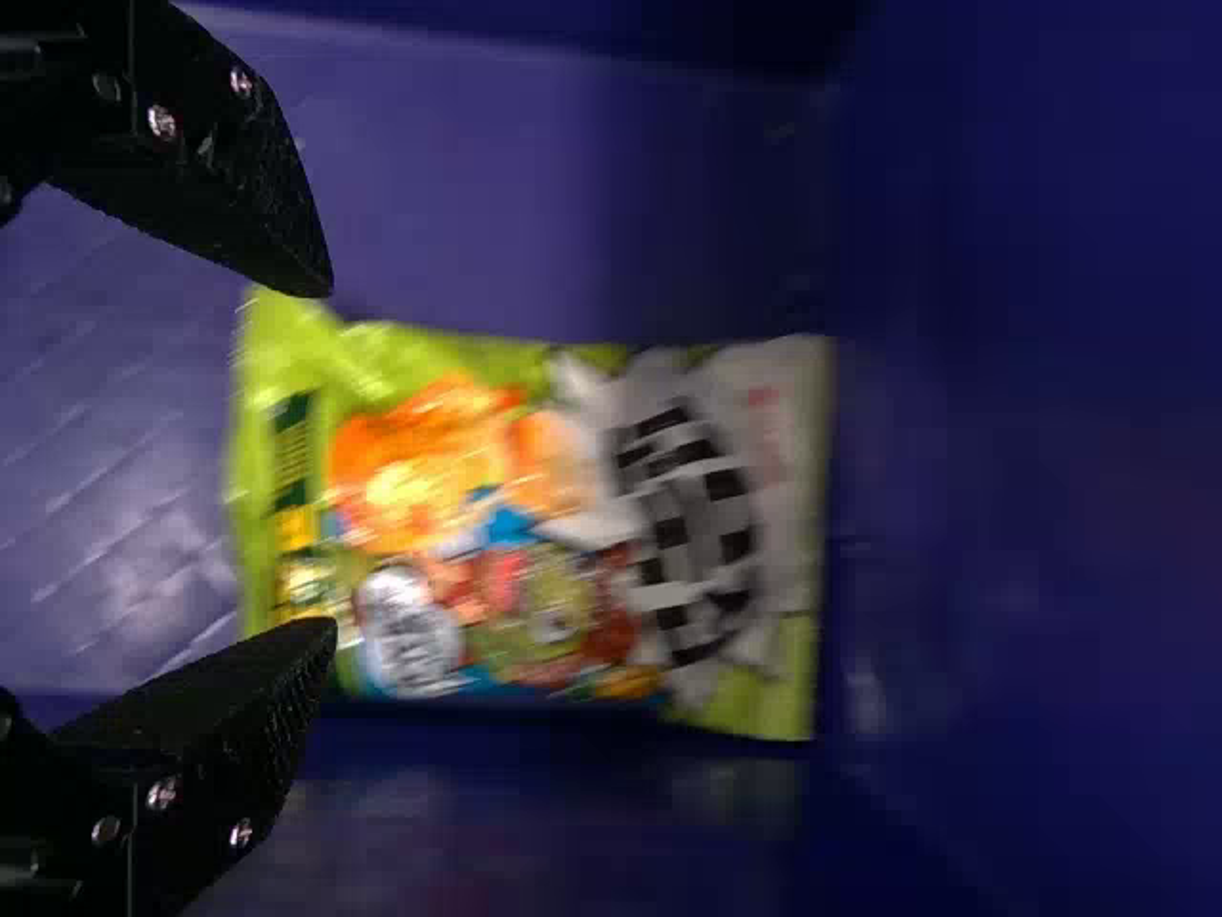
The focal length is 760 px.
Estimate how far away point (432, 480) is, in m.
0.29
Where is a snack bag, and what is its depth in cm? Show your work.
Pixel: (524, 520)
Edge pixels: (229, 490), (821, 540)
Span in pixels = sqrt((821 - 229)^2 + (540 - 490)^2) = 594 px
Real span ≈ 24.2 cm
Depth = focal length * real span / span in pixels = 760 * 24.2 / 594 = 31.0 cm
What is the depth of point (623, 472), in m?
0.30
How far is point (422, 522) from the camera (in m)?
0.28
